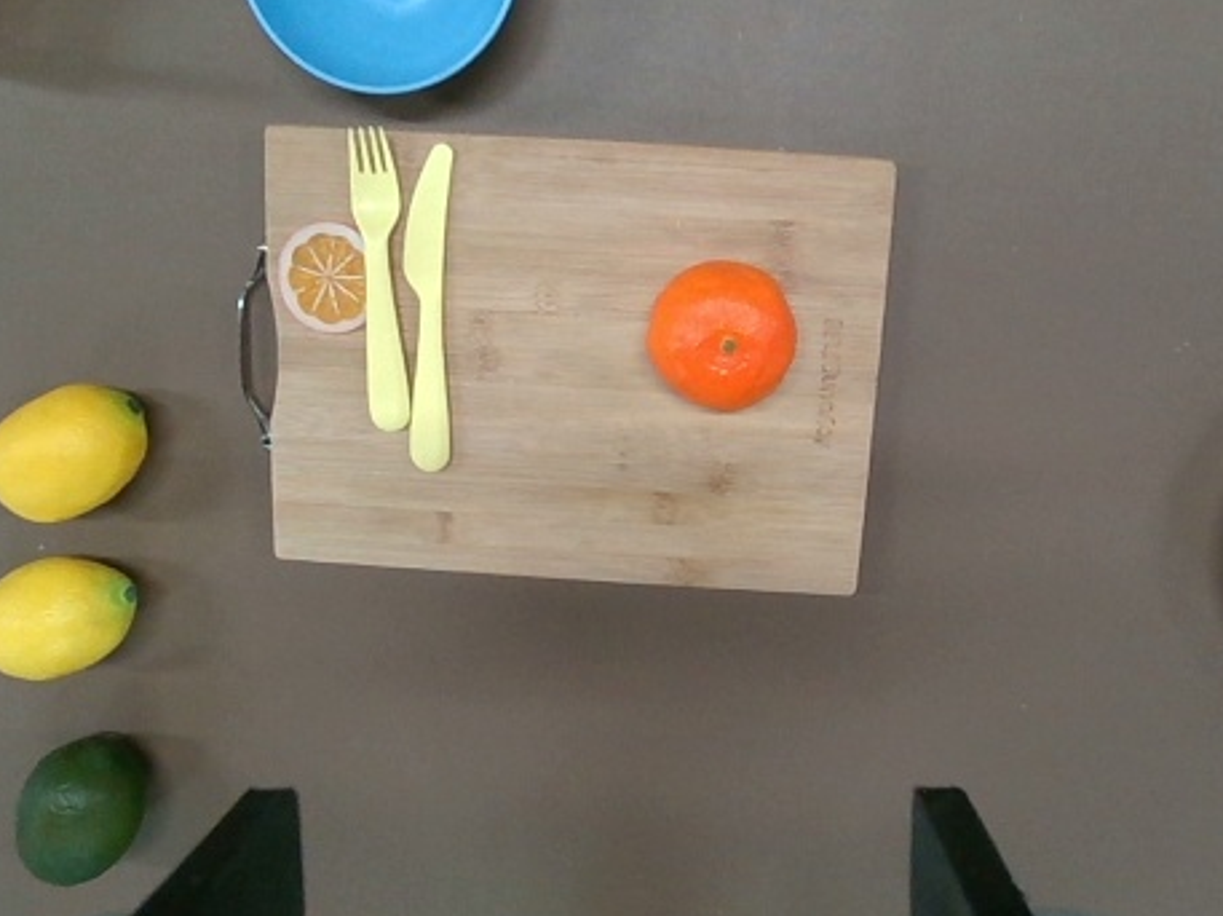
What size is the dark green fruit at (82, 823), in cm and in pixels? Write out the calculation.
Real span ≈ 7.6 cm
Edge pixels: (82, 737), (82, 879)
Span in the image = 879 - 737 = 142 px
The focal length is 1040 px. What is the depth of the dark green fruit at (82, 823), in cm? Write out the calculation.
Distance = focal length * real span / span in the image = 1040 * 7.6 / 142 = 55.7 cm
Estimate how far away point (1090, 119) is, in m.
0.54
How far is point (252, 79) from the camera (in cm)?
54.2
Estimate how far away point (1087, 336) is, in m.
0.56
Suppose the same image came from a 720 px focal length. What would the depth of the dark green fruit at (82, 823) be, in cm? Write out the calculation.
Distance = focal length * real span / span in the image = 720 * 7.6 / 142 = 38.5 cm
